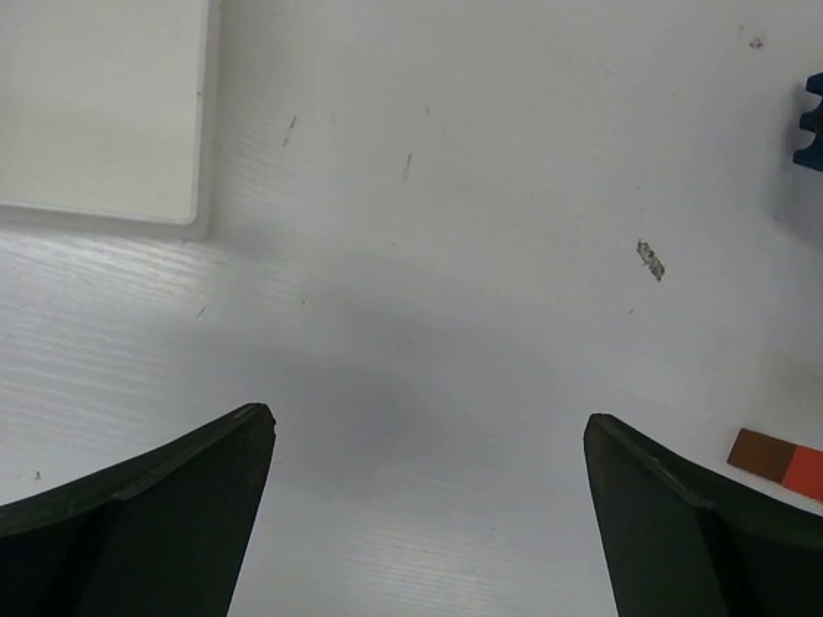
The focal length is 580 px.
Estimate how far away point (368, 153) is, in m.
0.310
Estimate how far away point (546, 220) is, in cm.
35.2
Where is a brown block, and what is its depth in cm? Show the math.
Position in the image: (763, 455)
Opposite edges: (754, 474), (768, 437)
Size in the image = sqrt((768 - 754)**2 + (474 - 437)**2) = 40 px
Real size ~ 2.8 cm
Depth = focal length * real size / size in the image = 580 * 2.8 / 40 = 40.6 cm
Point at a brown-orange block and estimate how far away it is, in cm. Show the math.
Position in the image: (811, 469)
Opposite edges: (803, 494), (820, 451)
Size in the image = sqrt((820 - 803)**2 + (494 - 451)**2) = 46 px
Real size ~ 2.9 cm
Depth = focal length * real size / size in the image = 580 * 2.9 / 46 = 36.6 cm
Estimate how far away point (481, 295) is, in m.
0.344
